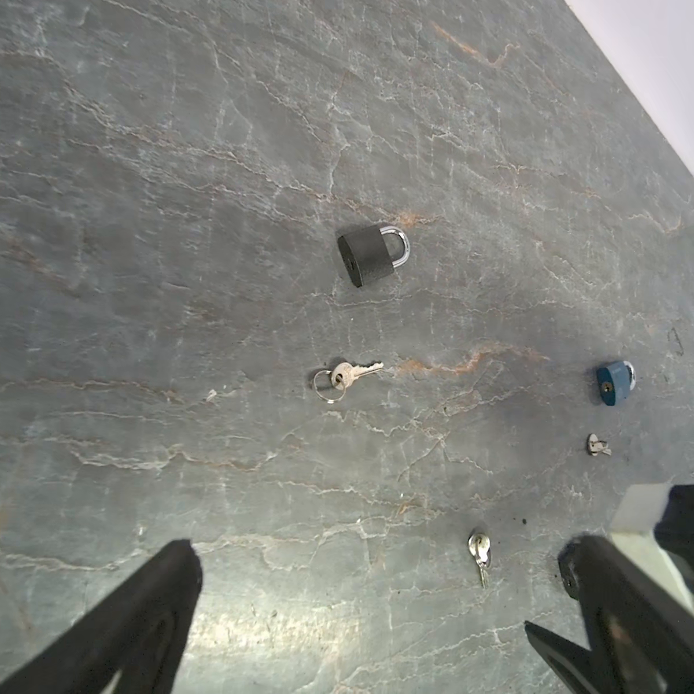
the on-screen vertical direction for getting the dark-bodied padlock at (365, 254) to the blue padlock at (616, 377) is down
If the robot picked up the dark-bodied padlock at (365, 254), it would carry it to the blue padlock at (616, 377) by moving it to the right in the frame.
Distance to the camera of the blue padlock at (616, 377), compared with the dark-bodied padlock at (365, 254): farther.
